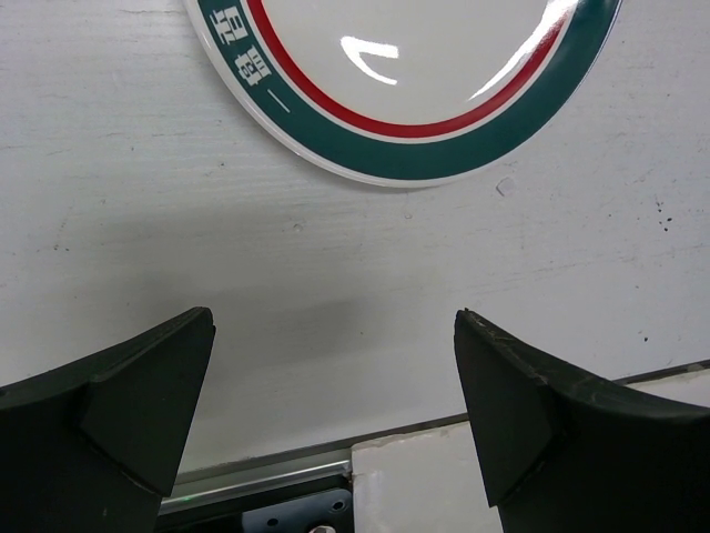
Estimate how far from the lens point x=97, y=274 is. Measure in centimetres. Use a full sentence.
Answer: The z-distance from the camera to point x=97, y=274 is 19 centimetres.
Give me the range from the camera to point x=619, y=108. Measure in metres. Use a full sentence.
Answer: Seen from the camera, point x=619, y=108 lies at a depth of 0.22 metres.
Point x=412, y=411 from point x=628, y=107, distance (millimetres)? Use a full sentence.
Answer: The direct distance between point x=412, y=411 and point x=628, y=107 works out to 203 millimetres.
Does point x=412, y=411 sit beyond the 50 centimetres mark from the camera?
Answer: no
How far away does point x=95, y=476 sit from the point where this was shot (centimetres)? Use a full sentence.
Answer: From the viewpoint of this photo, point x=95, y=476 is 8 centimetres away.
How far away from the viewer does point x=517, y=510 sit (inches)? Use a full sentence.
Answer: From the lens, point x=517, y=510 is about 4 inches away.
